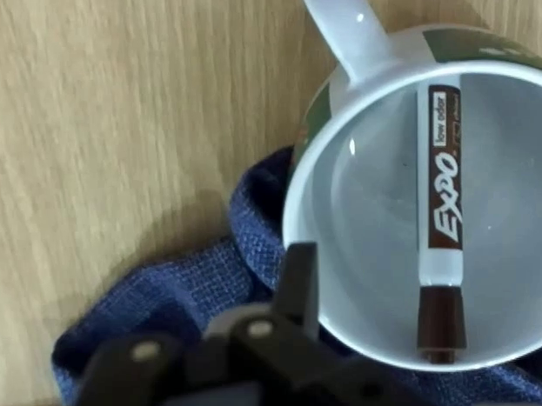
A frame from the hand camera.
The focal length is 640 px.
<question>What's the depth to the spot at <409, 241>? No need to be exact. Tell me briefly.</question>
<answer>Maybe 26 cm.</answer>
<question>Range to the spot at <364, 54>? No need to be exact. Tell me briefly.</question>
<answer>19 cm or so.</answer>
<question>Pick the nearer of the spot at <110, 151> and the spot at <403, 363>. Answer in a sentence.</question>
<answer>That's the spot at <403, 363>.</answer>
<question>Guess how far the spot at <127, 325> is from the lens. No need to be exact. Tell me briefly.</question>
<answer>Somewhere near 34 cm.</answer>
<question>please estimate depth for the spot at <431, 324>
No need to be exact. Tell me briefly.</question>
<answer>22 cm or so.</answer>
